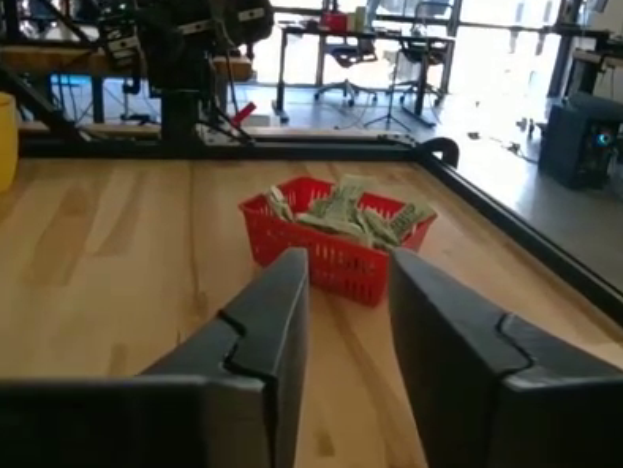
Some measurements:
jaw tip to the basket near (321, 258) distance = 0.319 meters.
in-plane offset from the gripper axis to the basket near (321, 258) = 0.001 meters left and 0.148 meters down.
